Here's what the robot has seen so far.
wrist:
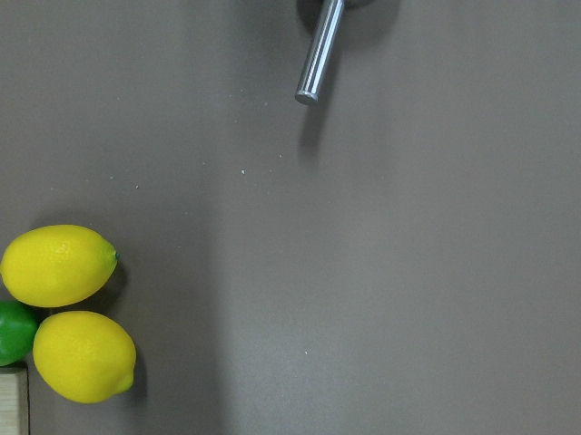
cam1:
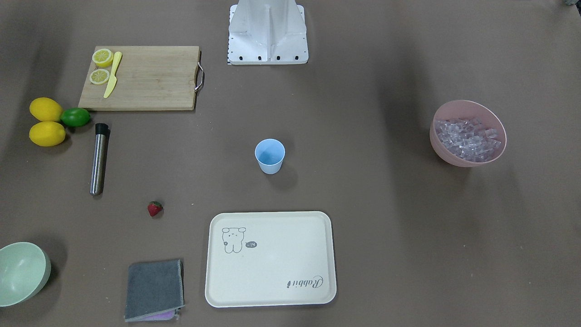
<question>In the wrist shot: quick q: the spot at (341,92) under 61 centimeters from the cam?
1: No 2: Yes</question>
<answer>2</answer>
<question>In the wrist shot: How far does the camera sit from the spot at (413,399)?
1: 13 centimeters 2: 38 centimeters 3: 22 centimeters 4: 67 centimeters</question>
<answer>2</answer>
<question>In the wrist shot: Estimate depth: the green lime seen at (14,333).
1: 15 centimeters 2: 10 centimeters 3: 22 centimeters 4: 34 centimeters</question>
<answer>4</answer>
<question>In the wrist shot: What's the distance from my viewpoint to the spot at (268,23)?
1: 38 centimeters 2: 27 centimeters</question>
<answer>1</answer>
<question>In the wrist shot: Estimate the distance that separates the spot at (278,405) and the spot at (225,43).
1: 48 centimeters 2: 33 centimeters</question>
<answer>2</answer>
